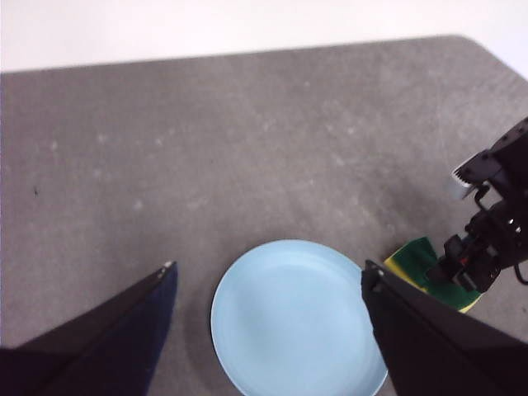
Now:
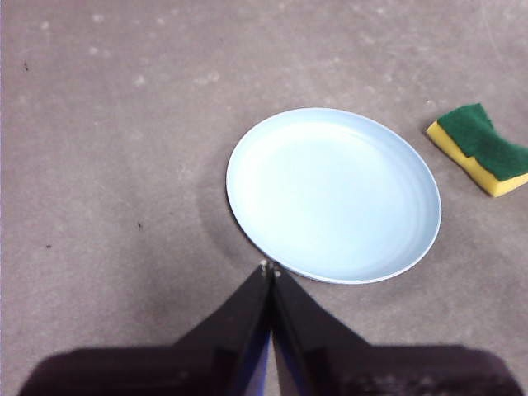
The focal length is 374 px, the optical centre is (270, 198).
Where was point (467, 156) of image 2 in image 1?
[419, 286]
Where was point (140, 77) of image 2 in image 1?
[138, 201]
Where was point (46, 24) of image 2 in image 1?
[55, 144]
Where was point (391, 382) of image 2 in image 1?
on the gripper
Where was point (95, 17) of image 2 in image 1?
[99, 138]
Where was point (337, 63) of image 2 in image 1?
[312, 185]
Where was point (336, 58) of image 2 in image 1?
[310, 181]
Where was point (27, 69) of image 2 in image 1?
[36, 194]
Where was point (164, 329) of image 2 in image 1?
out of view
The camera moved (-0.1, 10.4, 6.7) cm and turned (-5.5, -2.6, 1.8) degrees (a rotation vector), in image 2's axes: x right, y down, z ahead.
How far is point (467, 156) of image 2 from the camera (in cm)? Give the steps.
In image 1: (419, 286)
Lens distortion: small
Corrected for the turn = (419, 286) rotated by (5.5, 2.6, -1.8) degrees = (438, 245)
Parallax in y = 245 - 156 = 89 px
Pixels from centre = 245 - 198 = 47 px
Depth = (focal length × move down - pixels from centre × move ahead) / parallax = (374 × 10.4 - 47 × 6.7) / 89 = (3889.6 - 314.9) / 89 = 3574.7 / 89 = 40.2 cm
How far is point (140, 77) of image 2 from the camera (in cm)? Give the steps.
In image 1: (138, 201)
Lens distortion: small
Corrected for the turn = (138, 201) rotated by (5.5, 2.6, -1.8) degrees = (156, 169)
Parallax in y = 169 - 77 = 92 px
Pixels from centre = 169 - 198 = -29 px
Depth = (focal length × move down - pixels from centre × move ahead) / parallax = (374 × 10.4 - (-29) × 6.7) / 92 = (3889.6 - (-194.3)) / 92 = 4083.9 / 92 = 44.4 cm
